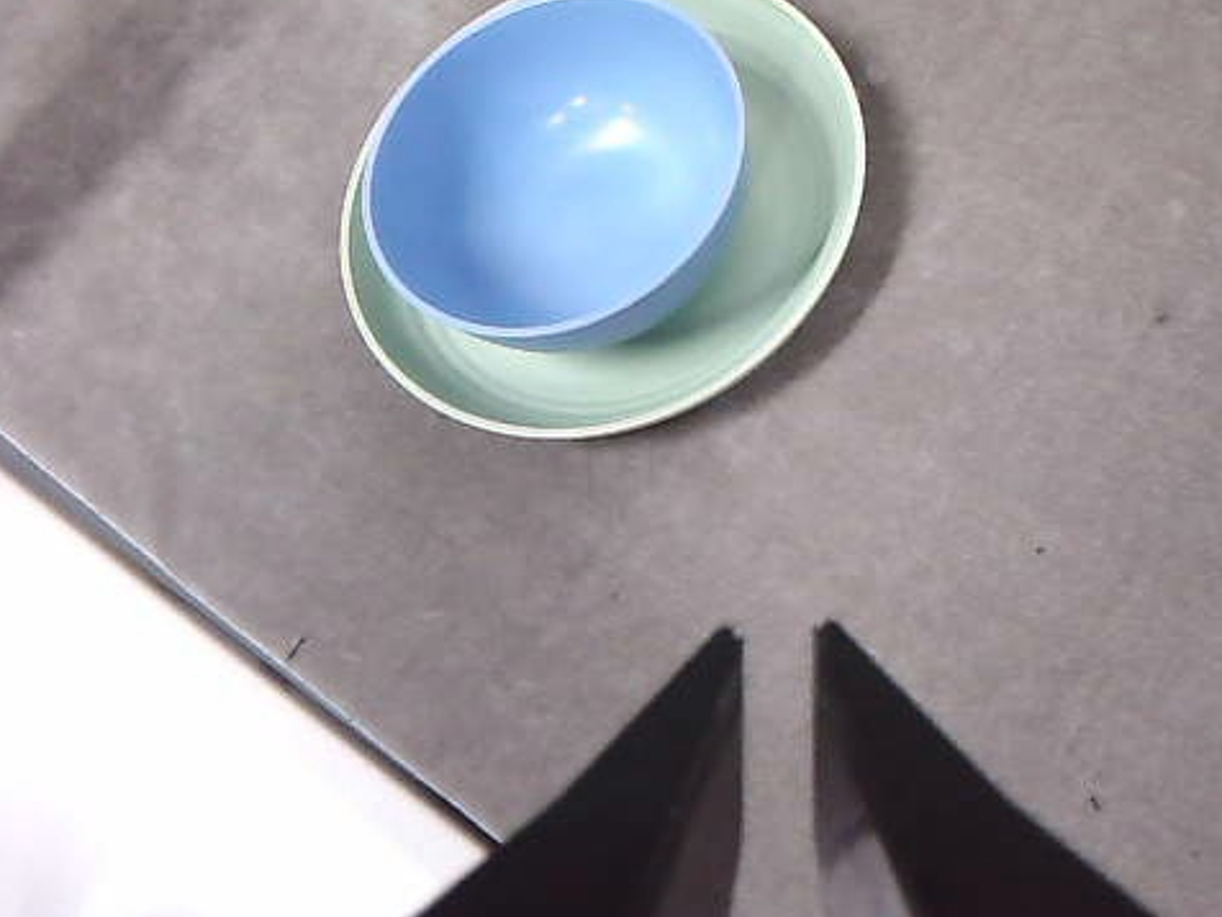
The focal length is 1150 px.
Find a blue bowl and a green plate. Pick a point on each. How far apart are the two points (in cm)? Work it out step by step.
Blue bowl: pixel (555, 160), depth ≈ 44.2 cm
Green plate: pixel (807, 134), depth ≈ 42.7 cm
Offset across the image ≈ 9.6 cm
Depth offset = 44.2 − 42.7 = 1.5 cm
Distance = √(offset across the image² + depth offset²) = √(9.6² + 1.5²) = 9.7 cm
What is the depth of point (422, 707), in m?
0.383
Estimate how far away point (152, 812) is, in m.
0.387
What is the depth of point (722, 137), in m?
0.408
